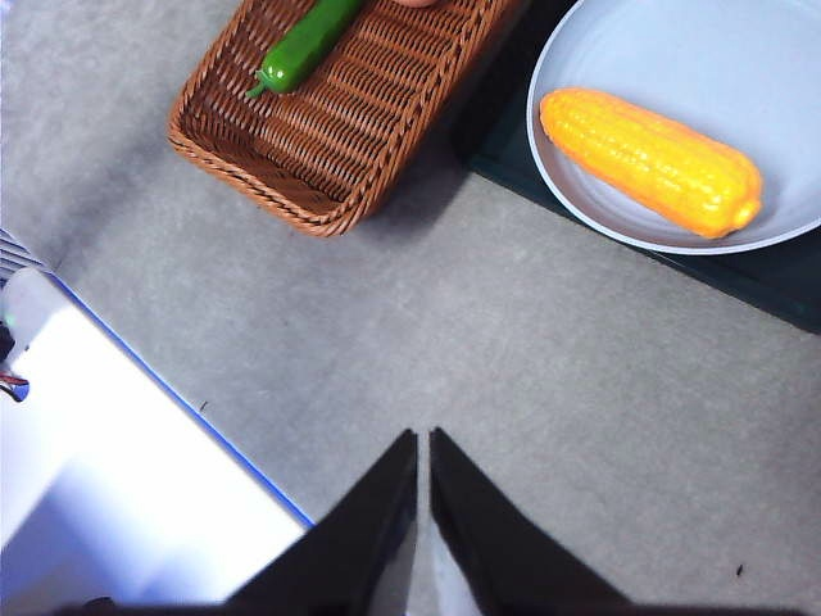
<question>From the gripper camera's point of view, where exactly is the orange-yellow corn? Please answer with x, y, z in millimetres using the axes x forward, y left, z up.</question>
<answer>291, -140, 62</answer>
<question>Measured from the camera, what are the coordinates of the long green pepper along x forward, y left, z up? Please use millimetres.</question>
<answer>429, 82, 195</answer>
